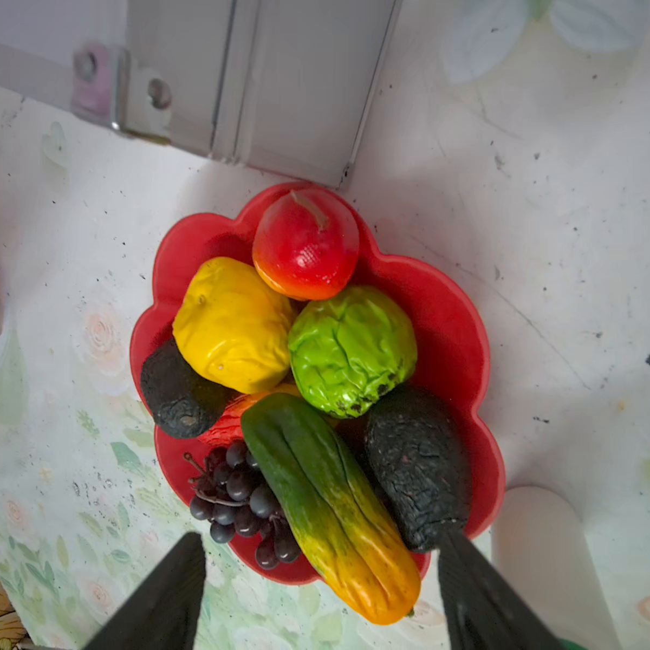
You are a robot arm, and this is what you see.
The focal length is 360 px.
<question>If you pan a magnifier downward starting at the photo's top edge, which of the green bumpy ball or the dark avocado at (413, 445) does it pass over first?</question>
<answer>the green bumpy ball</answer>
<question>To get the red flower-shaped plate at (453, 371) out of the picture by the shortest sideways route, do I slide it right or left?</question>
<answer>right</answer>
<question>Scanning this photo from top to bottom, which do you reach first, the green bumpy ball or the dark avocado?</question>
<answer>the green bumpy ball</answer>
